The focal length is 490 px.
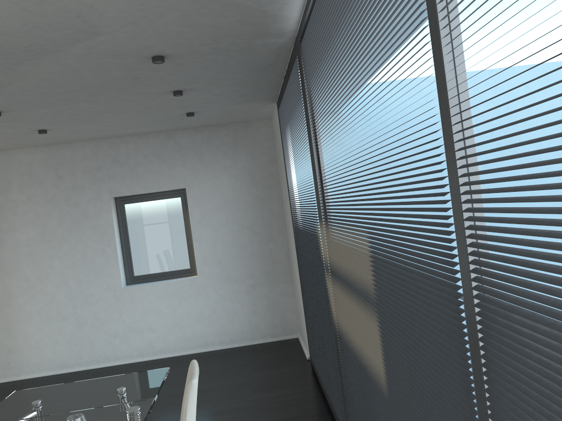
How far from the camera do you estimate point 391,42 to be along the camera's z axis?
1.44 meters

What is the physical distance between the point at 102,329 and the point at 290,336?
88.4 inches

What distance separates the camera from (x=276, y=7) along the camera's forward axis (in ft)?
8.56

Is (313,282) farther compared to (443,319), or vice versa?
(313,282)

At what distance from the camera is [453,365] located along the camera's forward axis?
1.21 meters

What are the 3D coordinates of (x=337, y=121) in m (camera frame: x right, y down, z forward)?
(0.27, -0.43, 2.34)

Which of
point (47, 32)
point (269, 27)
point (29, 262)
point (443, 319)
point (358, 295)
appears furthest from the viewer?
point (29, 262)

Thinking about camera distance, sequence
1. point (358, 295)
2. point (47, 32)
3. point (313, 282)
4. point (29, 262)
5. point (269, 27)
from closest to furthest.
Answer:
point (358, 295) < point (47, 32) < point (269, 27) < point (313, 282) < point (29, 262)

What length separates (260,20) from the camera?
9.02 feet

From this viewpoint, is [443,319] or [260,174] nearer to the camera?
[443,319]

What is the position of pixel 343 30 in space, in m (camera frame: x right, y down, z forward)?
(0.24, -0.70, 1.90)

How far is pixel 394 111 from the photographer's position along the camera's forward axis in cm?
149

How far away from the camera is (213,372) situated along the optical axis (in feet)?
16.7

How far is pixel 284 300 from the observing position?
5973 millimetres

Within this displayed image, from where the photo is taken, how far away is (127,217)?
238 inches

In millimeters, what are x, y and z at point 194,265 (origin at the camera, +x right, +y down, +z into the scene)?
(-1088, 683, 6089)

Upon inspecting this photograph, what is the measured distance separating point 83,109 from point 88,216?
1903 mm

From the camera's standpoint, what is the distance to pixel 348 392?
2868 millimetres

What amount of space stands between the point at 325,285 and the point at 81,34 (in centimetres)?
210

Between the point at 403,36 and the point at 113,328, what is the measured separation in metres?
5.40

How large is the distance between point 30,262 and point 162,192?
1734 mm

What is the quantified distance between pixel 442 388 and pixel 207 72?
2950 millimetres

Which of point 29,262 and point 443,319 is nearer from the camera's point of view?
point 443,319
